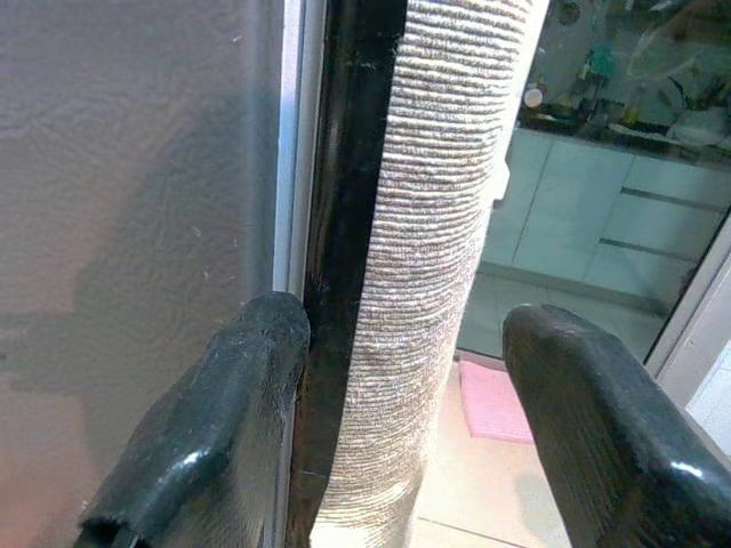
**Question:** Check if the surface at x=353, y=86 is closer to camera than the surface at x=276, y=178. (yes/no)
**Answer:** Yes.

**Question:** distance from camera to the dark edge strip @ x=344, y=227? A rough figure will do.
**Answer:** Approx. 88 mm.

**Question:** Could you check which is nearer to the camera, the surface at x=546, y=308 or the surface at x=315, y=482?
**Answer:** The surface at x=546, y=308.

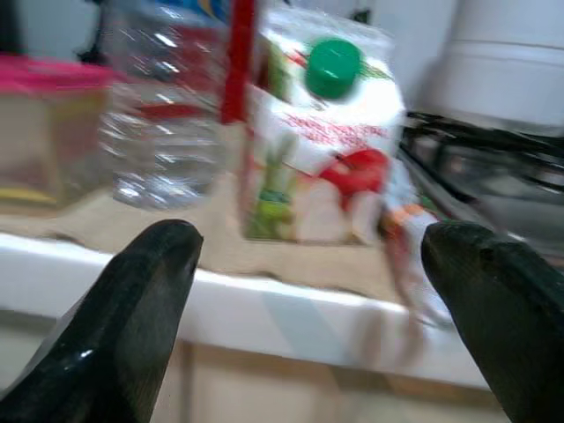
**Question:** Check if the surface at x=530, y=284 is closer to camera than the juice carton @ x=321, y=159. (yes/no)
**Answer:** Yes.

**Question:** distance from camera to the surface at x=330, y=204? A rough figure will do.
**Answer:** Approx. 165 mm.

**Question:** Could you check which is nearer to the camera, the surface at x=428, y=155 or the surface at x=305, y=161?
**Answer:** The surface at x=305, y=161.

